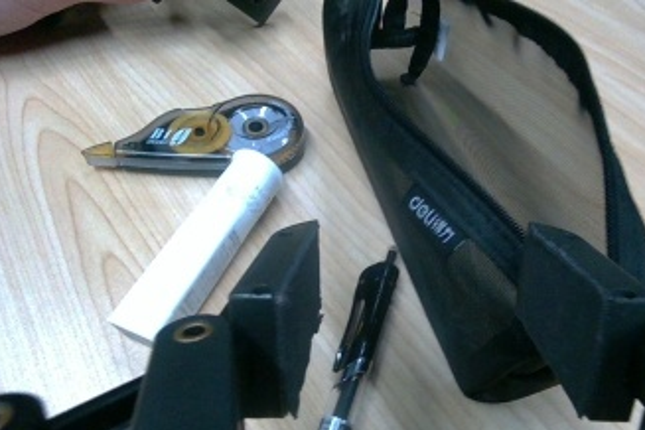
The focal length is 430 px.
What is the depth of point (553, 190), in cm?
23.6
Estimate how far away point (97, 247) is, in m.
0.18
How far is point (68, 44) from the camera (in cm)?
25.8
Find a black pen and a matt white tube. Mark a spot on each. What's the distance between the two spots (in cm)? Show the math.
Black pen: pixel (377, 281), depth ≈ 18.5 cm
Matt white tube: pixel (168, 292), depth ≈ 15.6 cm
Difference across the image ≈ 7.6 cm
Depth difference = 18.5 - 15.6 = 2.9 cm
Total distance = √(difference across the image² + depth difference²) = √(7.6² + 2.9²) = 8.1 cm
